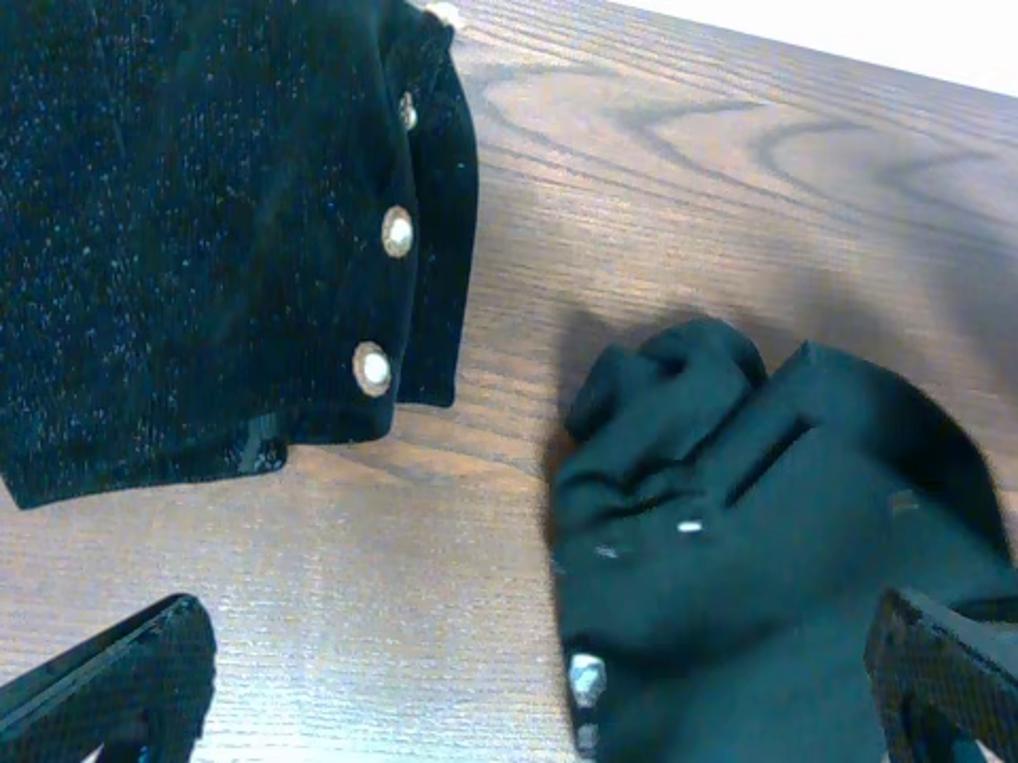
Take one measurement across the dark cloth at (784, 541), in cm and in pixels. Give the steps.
Actual size: about 19.5 cm
Opposite edges: (556, 541), (1006, 541)
Size in pixels = 1006 - 556 = 450 px
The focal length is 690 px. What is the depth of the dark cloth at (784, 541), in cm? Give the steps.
Distance = focal length * actual size / size in pixels = 690 * 19.5 / 450 = 29.9 cm
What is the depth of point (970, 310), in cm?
47.7
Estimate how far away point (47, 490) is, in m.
0.278
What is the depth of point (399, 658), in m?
0.327
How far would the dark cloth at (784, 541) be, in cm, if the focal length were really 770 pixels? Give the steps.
Distance = focal length * actual size / size in pixels = 770 * 19.5 / 450 = 33.4 cm
